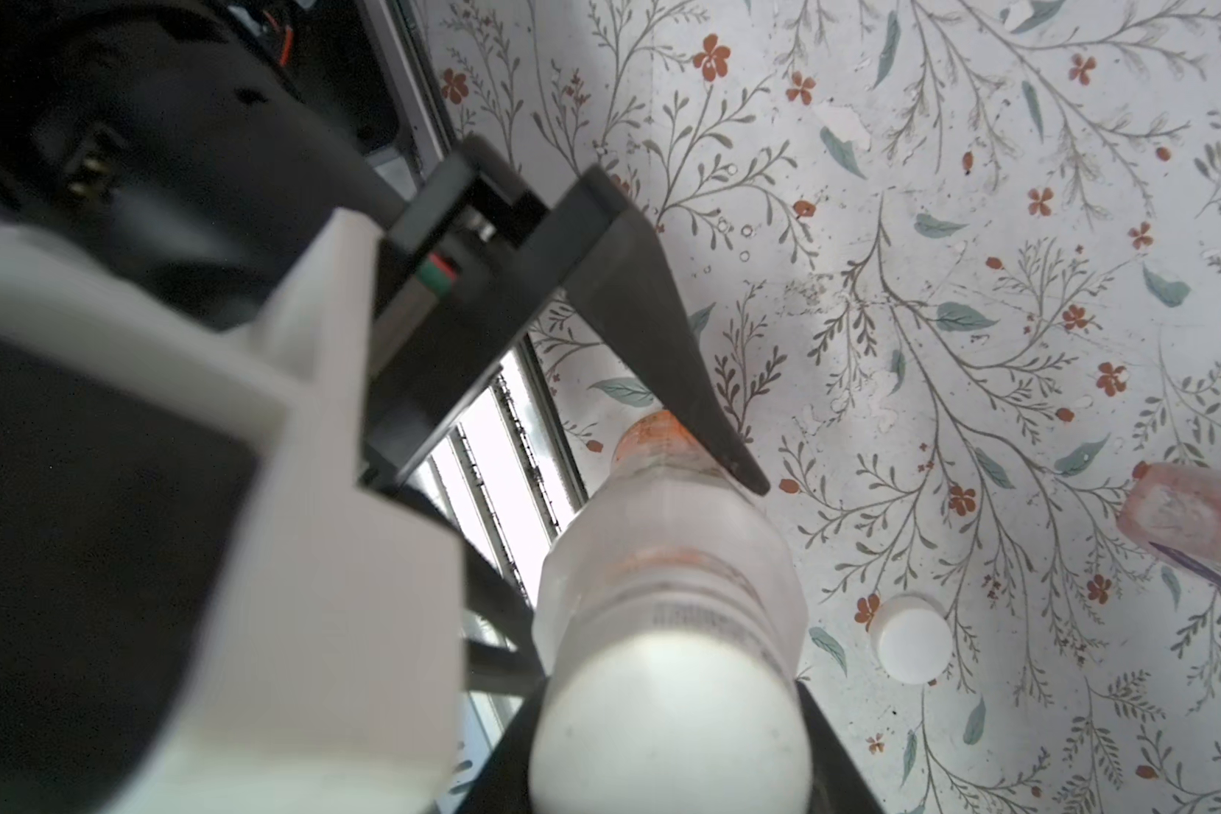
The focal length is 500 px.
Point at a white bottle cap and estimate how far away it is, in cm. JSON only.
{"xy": [908, 625], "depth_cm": 26.1}
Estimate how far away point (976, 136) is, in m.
0.248
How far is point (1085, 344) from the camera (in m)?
0.256
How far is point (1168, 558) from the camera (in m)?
0.258
